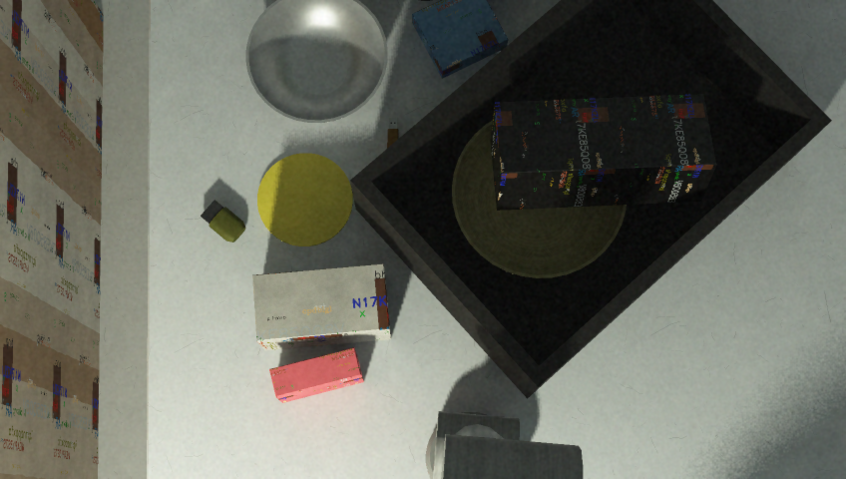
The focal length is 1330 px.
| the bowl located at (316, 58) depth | 140 centimeters |
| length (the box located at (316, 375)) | 8 centimeters |
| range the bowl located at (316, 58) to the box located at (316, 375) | 35 centimeters |
